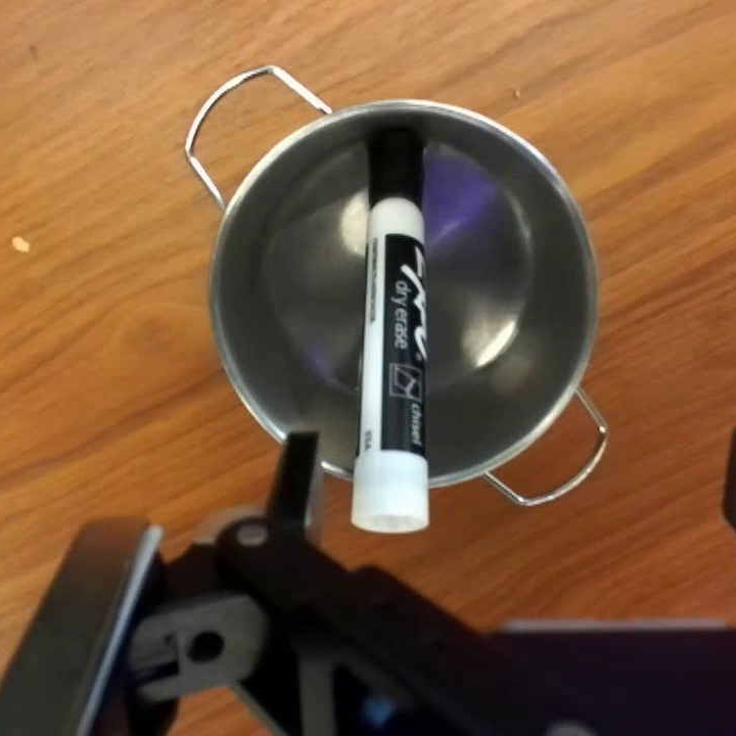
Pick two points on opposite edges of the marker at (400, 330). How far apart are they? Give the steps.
Physical span ≈ 1.7 cm
Edge pixels: (364, 329), (426, 331)
Apparent span = sqrt((426 - 364)^2 + (331 - 329)^2) = 62 px
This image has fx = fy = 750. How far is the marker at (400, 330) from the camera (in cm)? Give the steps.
Depth = focal length * physical span / apparent span = 750 * 1.7 / 62 = 20.6 cm
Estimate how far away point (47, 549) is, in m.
0.272
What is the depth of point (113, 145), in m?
0.240
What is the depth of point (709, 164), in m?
0.244
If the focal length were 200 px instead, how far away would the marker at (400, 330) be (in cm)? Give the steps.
Depth = focal length * physical span / apparent span = 200 * 1.7 / 62 = 5.5 cm
